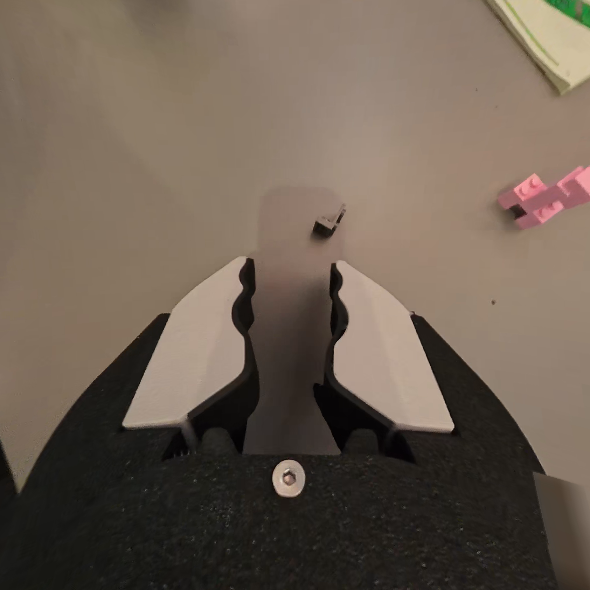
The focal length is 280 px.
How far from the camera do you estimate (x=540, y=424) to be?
15.6 cm

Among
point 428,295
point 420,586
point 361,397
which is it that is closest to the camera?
point 420,586

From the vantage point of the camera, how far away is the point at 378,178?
166 mm

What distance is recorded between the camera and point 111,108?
0.164 meters

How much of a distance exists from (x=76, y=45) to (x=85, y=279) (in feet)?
0.483

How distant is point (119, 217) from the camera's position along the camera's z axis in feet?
0.520

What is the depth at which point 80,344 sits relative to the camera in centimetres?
15.1

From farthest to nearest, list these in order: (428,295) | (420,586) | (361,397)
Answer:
(428,295), (361,397), (420,586)

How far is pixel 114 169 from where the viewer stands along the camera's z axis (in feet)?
0.528

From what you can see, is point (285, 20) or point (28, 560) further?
point (285, 20)

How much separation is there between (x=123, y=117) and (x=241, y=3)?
0.106 metres

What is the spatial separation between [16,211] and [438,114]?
255mm

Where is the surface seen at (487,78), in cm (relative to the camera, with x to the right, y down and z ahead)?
(12.2, -13.6, 17.4)

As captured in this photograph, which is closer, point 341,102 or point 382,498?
point 382,498

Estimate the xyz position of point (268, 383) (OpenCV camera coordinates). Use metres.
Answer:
(-0.014, 0.048, 0.153)

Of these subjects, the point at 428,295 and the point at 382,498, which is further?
the point at 428,295

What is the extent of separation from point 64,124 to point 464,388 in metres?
0.236

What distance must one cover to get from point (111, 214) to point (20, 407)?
111mm

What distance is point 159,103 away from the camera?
0.543 ft

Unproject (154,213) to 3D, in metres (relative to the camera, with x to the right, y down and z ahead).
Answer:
(-0.081, -0.047, 0.160)

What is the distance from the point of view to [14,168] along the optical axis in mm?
159

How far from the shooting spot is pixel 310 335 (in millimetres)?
156

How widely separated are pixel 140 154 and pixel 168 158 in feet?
0.055
